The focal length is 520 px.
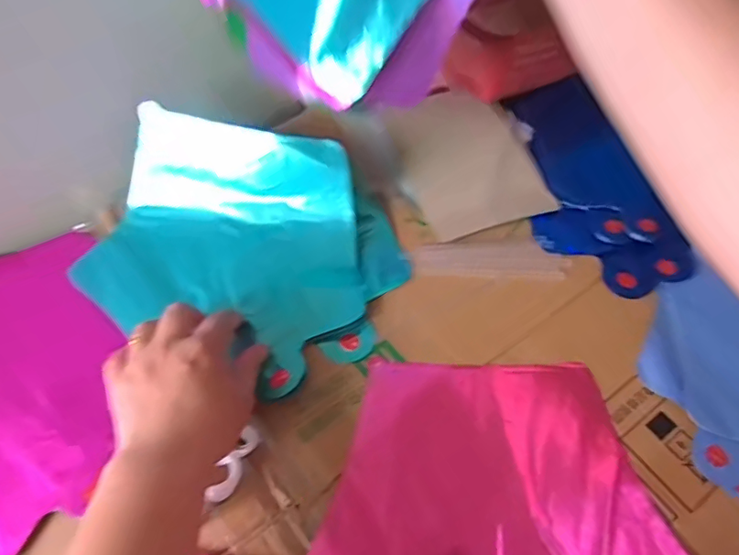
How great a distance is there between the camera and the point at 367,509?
1.082ft

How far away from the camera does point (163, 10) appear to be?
713 mm

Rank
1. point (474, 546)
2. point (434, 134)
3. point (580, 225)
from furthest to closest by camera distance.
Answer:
point (434, 134) > point (580, 225) > point (474, 546)

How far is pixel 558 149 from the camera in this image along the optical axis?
20.12 inches

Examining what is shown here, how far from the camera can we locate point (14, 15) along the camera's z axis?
65.8 centimetres

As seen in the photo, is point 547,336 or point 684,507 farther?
point 547,336

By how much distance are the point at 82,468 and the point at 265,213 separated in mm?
238

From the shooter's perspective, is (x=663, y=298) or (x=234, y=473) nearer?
(x=234, y=473)

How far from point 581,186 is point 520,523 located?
0.315 metres

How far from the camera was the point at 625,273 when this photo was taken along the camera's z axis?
1.383 ft

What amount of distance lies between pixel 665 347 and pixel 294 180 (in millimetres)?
330

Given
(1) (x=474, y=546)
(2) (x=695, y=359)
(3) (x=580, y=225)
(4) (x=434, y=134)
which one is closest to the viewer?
(1) (x=474, y=546)

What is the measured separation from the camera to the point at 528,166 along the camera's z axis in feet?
1.631

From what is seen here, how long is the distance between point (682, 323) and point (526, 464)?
0.177 meters

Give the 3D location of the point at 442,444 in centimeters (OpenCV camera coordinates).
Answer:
(5.1, 11.6, 34.6)

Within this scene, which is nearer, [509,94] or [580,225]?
[580,225]

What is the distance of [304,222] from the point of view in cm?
46.3

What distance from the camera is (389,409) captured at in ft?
1.200

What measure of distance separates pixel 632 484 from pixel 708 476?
5.5 centimetres

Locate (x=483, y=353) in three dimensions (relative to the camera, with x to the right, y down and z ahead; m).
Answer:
(0.091, 0.061, 0.402)

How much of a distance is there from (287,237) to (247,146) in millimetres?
80

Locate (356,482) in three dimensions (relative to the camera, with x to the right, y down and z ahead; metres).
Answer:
(-0.008, 0.138, 0.340)

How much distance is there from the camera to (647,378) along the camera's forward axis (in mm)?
371
